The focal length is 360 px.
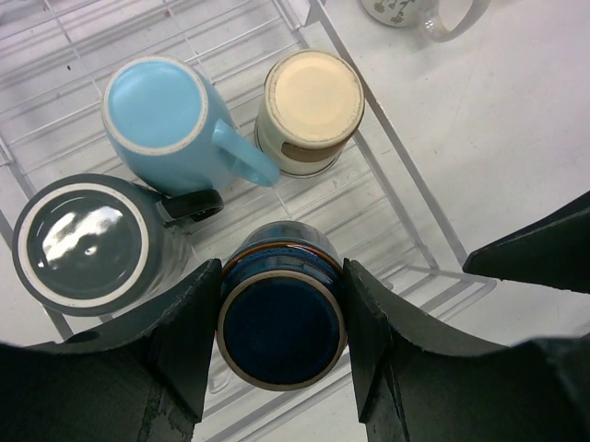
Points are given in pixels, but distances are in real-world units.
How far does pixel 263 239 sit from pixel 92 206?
0.379 ft

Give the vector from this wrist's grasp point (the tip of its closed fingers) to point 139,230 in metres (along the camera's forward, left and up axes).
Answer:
(0.058, 0.085, 0.020)

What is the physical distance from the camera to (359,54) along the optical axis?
37.0cm

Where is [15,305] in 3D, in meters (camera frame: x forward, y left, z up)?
(0.317, 0.255, -0.073)

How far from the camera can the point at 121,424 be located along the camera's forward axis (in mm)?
67

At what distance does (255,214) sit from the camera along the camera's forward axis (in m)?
0.348

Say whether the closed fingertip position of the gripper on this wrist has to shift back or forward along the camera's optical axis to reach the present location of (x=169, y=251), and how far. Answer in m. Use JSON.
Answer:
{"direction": "forward", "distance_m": 0.079}

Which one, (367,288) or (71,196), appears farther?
(71,196)

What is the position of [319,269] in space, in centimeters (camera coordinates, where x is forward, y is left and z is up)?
(14.1, -0.7, -1.8)

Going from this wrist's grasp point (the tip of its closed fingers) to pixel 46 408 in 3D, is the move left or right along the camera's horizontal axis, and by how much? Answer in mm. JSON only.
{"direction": "left", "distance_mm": 27}

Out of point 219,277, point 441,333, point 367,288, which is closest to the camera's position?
point 441,333

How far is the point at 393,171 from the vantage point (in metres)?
0.368

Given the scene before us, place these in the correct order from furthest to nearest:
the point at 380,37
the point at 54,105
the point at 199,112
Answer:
the point at 380,37 > the point at 54,105 > the point at 199,112

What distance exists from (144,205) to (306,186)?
178 millimetres

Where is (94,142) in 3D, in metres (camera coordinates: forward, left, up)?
(0.333, 0.193, 0.076)

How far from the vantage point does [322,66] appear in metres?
0.227

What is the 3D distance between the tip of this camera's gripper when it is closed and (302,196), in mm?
213

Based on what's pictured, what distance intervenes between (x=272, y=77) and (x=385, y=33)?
0.700 ft

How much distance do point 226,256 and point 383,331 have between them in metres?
0.275

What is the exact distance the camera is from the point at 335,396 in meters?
0.349

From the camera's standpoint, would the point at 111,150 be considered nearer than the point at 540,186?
Yes

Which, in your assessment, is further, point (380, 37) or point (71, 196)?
point (380, 37)

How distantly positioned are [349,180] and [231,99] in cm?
14.1

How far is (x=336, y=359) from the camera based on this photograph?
0.455 feet

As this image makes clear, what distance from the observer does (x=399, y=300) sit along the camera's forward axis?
0.100 m

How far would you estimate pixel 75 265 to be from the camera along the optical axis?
20.2cm

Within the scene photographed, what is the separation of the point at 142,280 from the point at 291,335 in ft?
0.374
